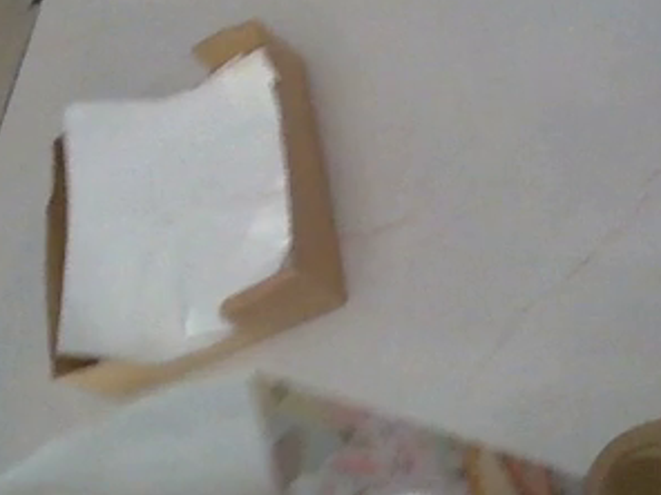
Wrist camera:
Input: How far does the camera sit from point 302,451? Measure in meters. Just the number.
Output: 0.234
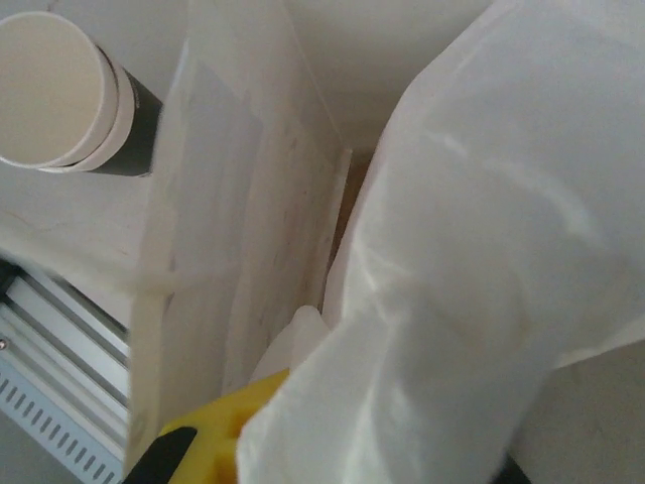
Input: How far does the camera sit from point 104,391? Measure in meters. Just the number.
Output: 0.354
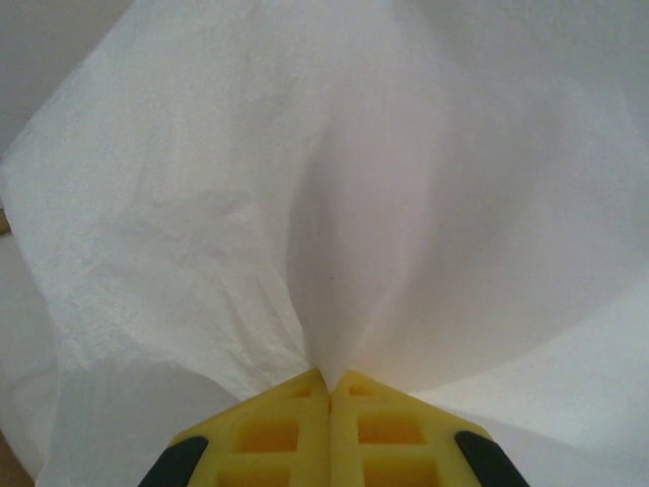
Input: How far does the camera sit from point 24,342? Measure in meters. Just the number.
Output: 0.246
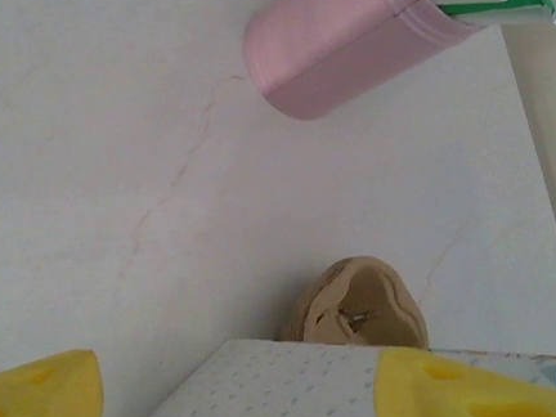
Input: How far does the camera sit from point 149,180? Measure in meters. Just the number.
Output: 0.331
